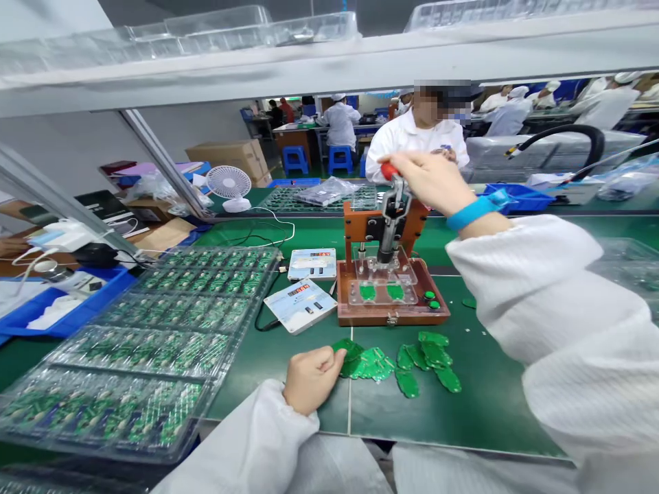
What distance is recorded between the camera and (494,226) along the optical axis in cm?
21.2

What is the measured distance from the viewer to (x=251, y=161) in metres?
1.982

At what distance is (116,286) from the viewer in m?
0.521

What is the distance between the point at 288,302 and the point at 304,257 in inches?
6.47

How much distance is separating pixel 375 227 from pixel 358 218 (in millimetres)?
37

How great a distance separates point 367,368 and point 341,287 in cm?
18.1

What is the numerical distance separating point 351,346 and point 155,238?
2.725ft

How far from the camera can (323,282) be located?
0.516m

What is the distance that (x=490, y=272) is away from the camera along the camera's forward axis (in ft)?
0.671

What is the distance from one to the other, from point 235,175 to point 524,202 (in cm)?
104.9

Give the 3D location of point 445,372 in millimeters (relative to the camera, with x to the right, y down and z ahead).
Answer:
(186, 268, 345)

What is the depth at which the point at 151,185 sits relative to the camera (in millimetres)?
819

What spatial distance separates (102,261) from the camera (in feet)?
1.689

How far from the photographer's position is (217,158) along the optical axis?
1.832 m

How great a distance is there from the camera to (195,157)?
1.844 metres

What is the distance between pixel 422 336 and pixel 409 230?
26.6 cm

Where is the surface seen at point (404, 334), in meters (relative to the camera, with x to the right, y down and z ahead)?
(0.141, 0.219, 0.403)

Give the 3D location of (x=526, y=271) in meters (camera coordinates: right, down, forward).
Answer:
(0.166, 0.027, 0.180)
